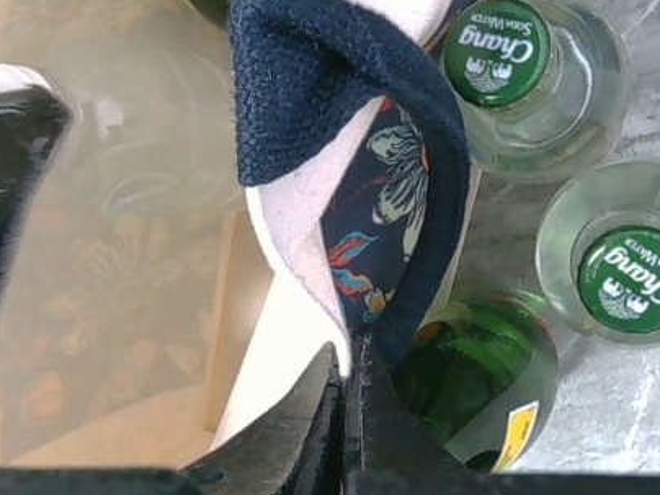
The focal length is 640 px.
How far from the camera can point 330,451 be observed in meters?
0.09

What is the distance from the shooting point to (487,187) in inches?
13.07

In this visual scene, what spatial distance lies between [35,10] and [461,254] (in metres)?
0.22

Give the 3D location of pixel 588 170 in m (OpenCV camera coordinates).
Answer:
(0.085, -0.025, 0.206)

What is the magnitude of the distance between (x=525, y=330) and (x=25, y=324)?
212 millimetres

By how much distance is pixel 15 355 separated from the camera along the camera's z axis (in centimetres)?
27.5

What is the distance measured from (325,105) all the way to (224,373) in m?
0.31

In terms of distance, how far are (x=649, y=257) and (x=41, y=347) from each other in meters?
0.25

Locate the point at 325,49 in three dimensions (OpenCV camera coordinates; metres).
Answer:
(-0.001, -0.033, 0.109)

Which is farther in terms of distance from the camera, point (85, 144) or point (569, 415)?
point (569, 415)

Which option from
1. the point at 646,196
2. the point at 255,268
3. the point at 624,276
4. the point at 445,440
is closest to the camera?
the point at 624,276

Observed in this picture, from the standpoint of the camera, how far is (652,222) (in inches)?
6.03

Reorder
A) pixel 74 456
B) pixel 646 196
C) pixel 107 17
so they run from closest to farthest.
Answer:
pixel 646 196, pixel 107 17, pixel 74 456

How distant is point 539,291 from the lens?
32.4 centimetres

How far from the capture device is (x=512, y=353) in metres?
0.25

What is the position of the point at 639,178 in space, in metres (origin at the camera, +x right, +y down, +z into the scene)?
(0.094, -0.021, 0.190)

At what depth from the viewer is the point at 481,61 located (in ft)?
0.53

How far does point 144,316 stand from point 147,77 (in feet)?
0.49

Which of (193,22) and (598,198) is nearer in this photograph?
(598,198)

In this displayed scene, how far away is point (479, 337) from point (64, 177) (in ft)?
0.54

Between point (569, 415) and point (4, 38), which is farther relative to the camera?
point (569, 415)

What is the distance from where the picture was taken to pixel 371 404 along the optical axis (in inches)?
4.02

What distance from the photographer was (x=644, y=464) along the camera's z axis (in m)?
0.31
